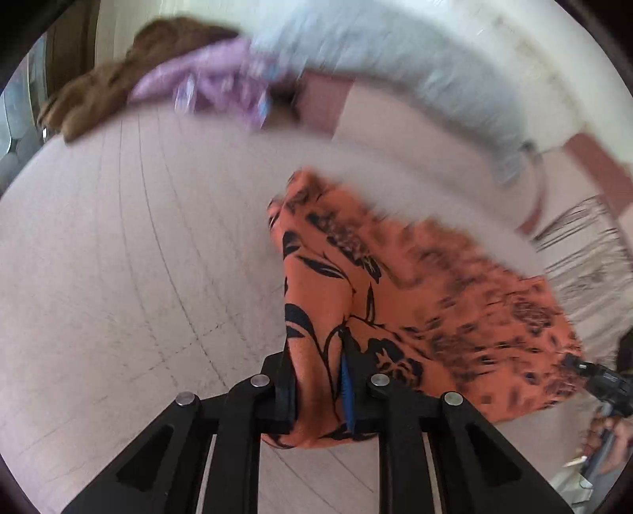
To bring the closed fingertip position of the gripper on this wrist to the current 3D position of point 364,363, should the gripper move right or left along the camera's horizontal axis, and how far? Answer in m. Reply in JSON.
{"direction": "right", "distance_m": 0.019}

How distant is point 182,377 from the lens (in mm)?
148

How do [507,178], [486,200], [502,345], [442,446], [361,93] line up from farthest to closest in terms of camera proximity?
[486,200] > [507,178] > [361,93] > [502,345] > [442,446]

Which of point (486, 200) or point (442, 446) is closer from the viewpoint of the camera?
point (442, 446)

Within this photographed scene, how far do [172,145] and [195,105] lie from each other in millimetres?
112

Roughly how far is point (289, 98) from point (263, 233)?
0.401m

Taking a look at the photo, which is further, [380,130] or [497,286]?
[380,130]

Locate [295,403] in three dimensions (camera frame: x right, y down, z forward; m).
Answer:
(-0.007, 0.045, 0.074)

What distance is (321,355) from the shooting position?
0.095 meters

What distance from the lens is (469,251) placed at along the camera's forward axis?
320 mm

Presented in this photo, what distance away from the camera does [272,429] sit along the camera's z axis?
6.4 cm

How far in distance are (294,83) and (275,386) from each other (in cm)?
56.1

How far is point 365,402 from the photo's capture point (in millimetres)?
70

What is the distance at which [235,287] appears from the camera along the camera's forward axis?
0.203 meters

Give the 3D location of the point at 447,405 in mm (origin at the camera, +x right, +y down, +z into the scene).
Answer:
(42, 43, 60)

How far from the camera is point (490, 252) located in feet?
1.302

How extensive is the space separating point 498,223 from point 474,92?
1.149 ft

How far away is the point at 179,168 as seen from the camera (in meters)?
0.253

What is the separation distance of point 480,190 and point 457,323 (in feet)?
1.539

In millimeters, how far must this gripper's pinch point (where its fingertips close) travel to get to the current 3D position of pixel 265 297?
87

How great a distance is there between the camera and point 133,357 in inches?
5.50

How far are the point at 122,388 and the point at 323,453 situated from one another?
16.1 centimetres

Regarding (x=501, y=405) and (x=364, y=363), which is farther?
(x=501, y=405)

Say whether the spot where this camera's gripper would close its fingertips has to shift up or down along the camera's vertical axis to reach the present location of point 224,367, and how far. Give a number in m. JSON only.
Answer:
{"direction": "down", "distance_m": 0.037}

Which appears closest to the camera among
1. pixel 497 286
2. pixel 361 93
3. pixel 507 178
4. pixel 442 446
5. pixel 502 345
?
pixel 442 446

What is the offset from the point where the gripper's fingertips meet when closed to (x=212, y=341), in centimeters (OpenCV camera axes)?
(-8.0, 2.0, 4.1)

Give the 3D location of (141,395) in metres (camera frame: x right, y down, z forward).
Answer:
(-0.129, 0.091, 0.127)
